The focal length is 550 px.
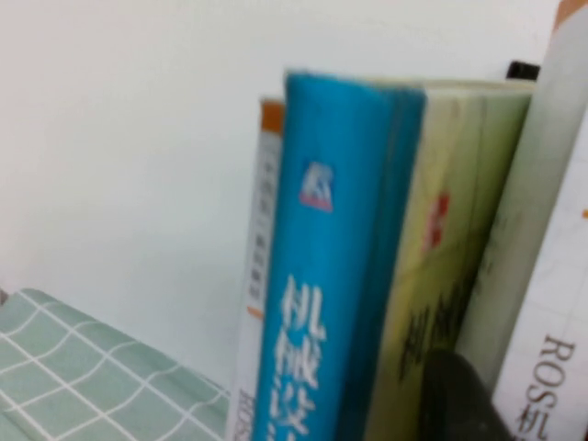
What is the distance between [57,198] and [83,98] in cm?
9.2

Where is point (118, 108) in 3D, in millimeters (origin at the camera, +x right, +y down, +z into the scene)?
(-122, -86, 404)

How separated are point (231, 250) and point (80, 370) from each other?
15.1 centimetres

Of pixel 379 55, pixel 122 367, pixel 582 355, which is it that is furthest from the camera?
pixel 122 367

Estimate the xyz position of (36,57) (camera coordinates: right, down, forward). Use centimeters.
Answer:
(-19.3, -13.1, 43.2)

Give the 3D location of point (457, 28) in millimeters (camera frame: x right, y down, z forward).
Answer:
(86, -99, 280)

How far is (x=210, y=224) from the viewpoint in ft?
1.273

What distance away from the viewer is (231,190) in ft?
1.223

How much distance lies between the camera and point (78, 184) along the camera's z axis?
44.3 centimetres

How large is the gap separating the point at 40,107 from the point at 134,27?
119 millimetres

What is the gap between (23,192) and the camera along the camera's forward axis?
0.480 meters

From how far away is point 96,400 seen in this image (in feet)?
1.290

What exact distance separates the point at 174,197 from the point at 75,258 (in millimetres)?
128

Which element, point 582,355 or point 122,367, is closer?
point 582,355

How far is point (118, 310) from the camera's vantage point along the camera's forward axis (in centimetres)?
45.7

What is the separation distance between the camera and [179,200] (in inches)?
15.58

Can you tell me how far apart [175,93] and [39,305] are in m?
0.236

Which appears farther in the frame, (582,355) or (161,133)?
(161,133)

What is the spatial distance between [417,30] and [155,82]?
0.596ft

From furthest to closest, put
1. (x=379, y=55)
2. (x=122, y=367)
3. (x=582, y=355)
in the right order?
(x=122, y=367) > (x=379, y=55) > (x=582, y=355)

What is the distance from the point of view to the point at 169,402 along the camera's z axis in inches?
15.71

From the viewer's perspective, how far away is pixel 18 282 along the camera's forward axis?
515mm

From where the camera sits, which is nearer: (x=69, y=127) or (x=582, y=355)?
(x=582, y=355)
